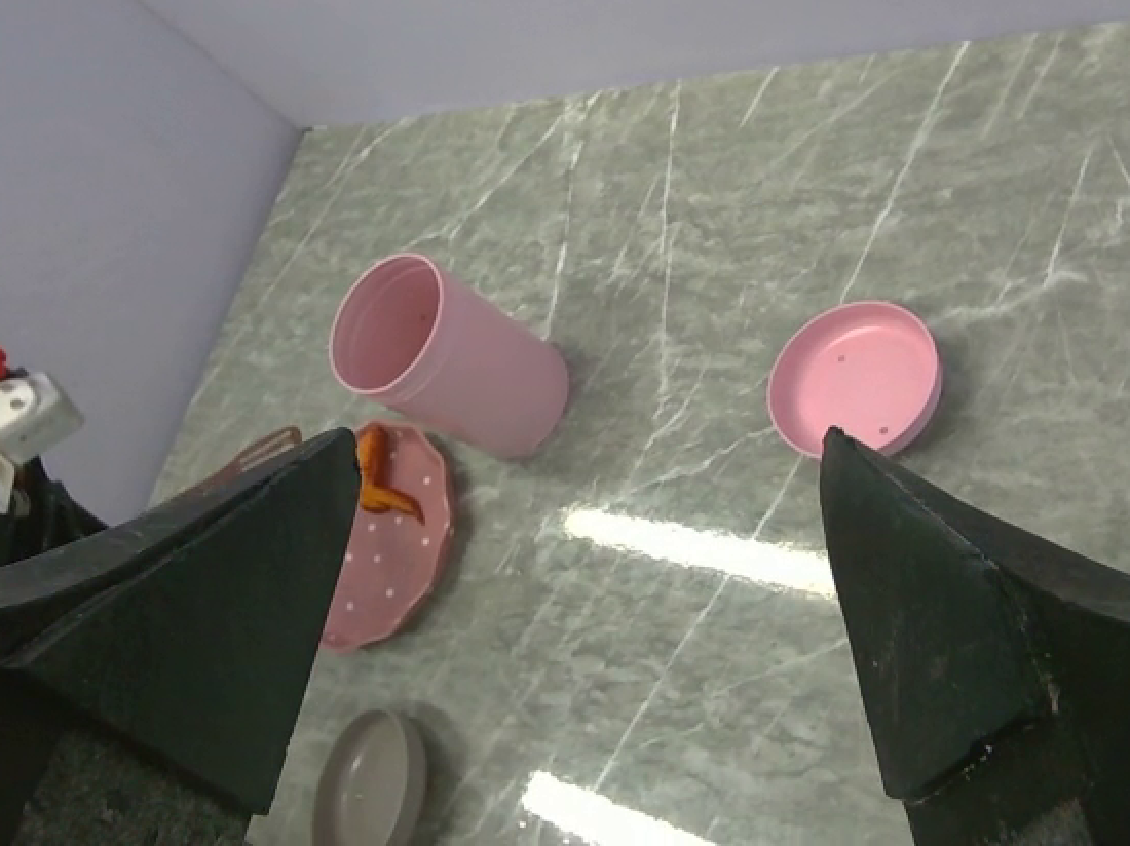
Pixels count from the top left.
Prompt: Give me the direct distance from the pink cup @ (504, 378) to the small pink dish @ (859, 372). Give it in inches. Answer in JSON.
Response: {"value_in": 9.8}

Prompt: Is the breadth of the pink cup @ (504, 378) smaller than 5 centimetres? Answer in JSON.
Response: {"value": false}

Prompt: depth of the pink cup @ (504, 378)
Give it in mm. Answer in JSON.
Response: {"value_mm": 588}

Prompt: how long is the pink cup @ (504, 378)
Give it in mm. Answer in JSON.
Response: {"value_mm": 184}

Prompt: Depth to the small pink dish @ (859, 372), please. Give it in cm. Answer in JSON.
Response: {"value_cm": 53.2}

